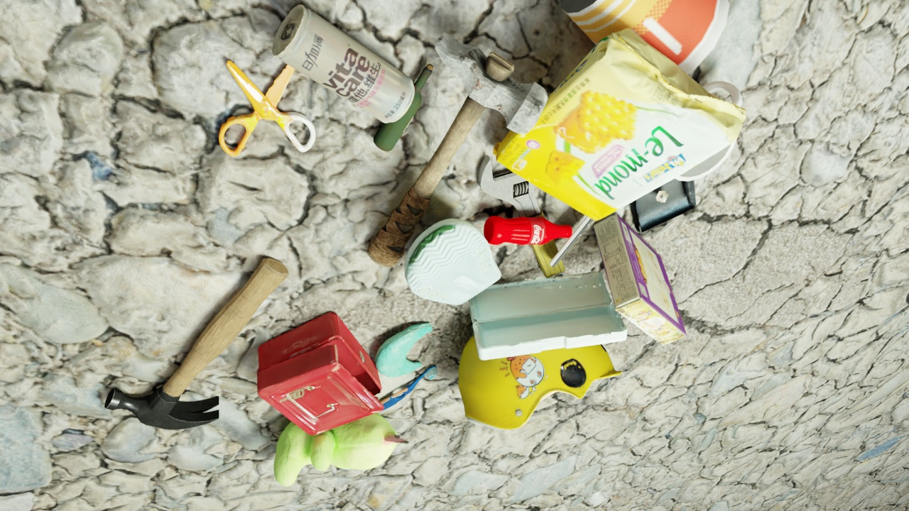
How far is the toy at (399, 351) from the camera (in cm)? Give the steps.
Edges: (375, 362), (432, 330)
Physical size ≈ 9.7 cm
Size in pixels = sqrt((432 - 375)^2 + (362 - 330)^2) = 65 px
Focal length ≈ 650 px
Distance = focal length * physical size / size in pixels = 650 * 9.7 / 65 = 97.0 cm
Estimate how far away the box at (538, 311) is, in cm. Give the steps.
Edges: (472, 326), (614, 307)
Physical size ≈ 19.5 cm
Size in pixels = sqrt((614 - 472)^2 + (326 - 307)^2) = 143 px
Distance = focal length * physical size / size in pixels = 650 * 19.5 / 143 = 88.6 cm
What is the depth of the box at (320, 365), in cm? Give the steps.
Edges: (262, 399), (365, 349)
Physical size ≈ 15.8 cm
Size in pixels = sqrt((365 - 262)^2 + (399 - 349)^2) = 114 px
Distance = focal length * physical size / size in pixels = 650 * 15.8 / 114 = 90.1 cm
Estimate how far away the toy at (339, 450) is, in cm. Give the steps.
Edges: (273, 468), (405, 441)
Physical size ≈ 20.5 cm
Size in pixels = sqrt((405 - 273)^2 + (468 - 441)^2) = 135 px
Distance = focal length * physical size / size in pixels = 650 * 20.5 / 135 = 98.7 cm
